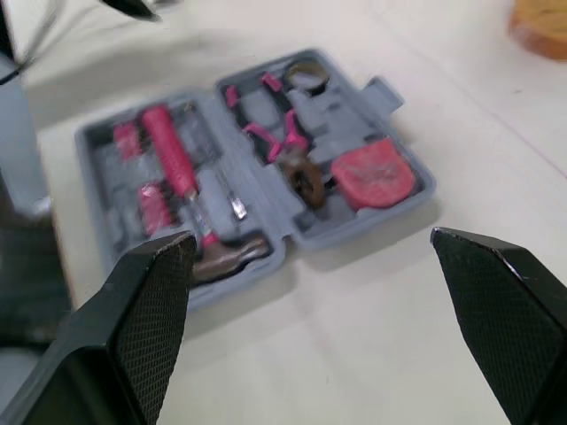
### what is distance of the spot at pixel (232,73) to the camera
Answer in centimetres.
33

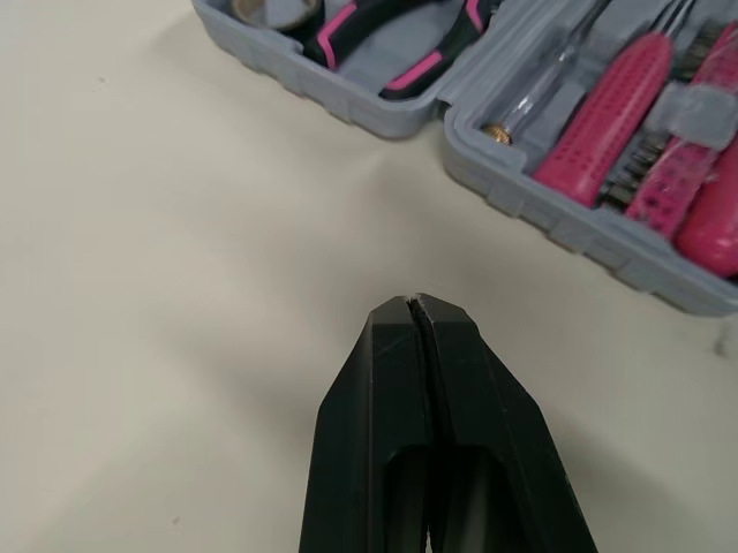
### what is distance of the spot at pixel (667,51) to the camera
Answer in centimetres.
19

